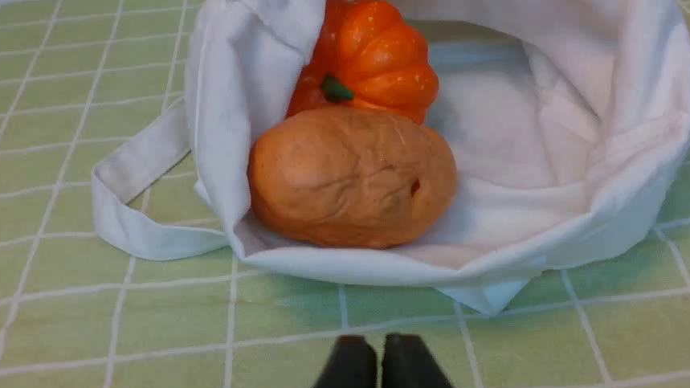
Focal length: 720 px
depth order the point at (x=206, y=227) vs the point at (x=224, y=17) - farther = the point at (x=206, y=227)
the point at (x=601, y=89) distance to camera = 35 cm
range to the point at (x=414, y=60) = 32 cm
distance camera to the point at (x=525, y=11) = 34 cm
depth to the point at (x=332, y=94) = 32 cm
